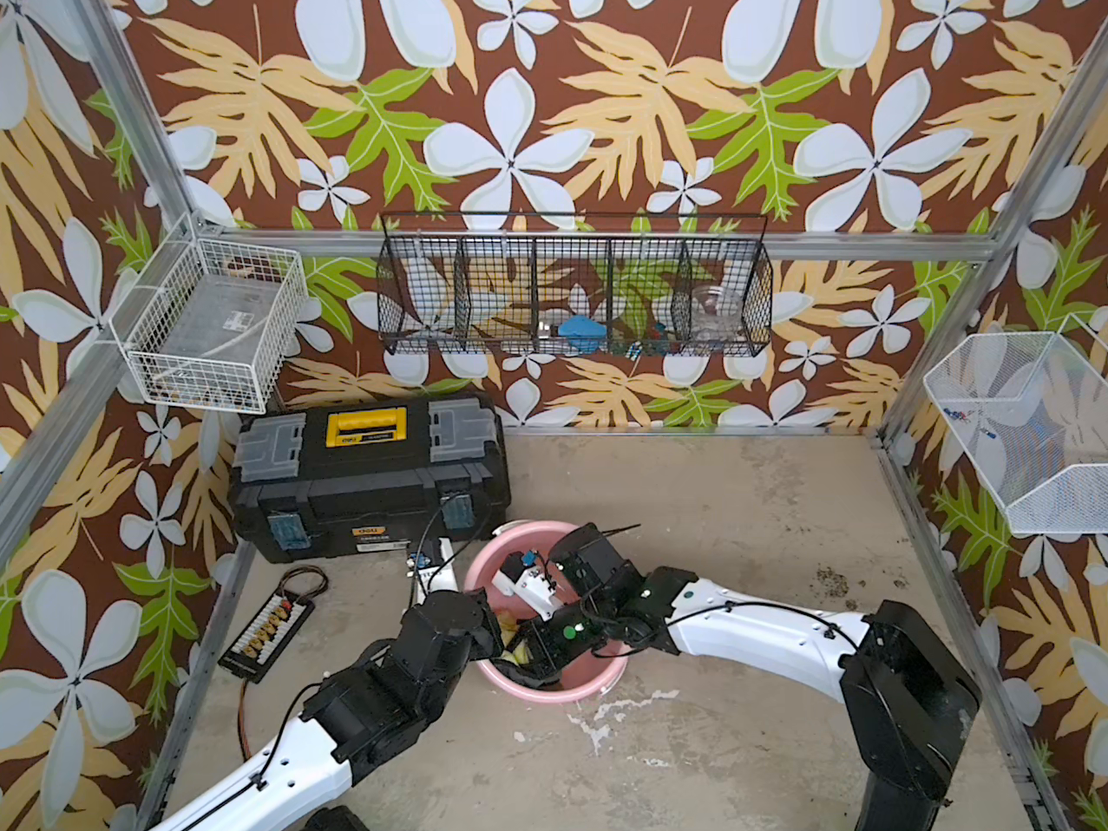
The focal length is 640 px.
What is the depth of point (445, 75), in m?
0.790
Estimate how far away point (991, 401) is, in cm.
98.4
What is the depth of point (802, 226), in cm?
94.8
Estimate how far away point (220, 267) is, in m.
0.957
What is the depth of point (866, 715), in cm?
47.2
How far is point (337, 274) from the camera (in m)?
1.011
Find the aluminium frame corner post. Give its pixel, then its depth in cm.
(1072, 122), 81.2 cm
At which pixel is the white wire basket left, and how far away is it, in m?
(211, 323), 0.870 m
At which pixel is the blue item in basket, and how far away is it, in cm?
(582, 332), 96.2 cm
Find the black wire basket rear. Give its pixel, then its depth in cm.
(537, 282), 98.9 cm
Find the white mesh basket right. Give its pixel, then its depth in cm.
(1066, 439), 82.9 cm
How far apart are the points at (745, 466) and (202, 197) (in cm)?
97.6
